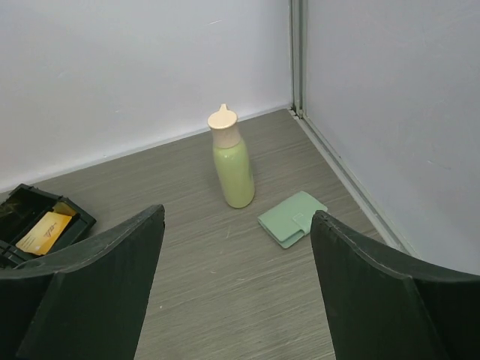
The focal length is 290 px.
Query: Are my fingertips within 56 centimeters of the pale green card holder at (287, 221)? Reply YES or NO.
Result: YES
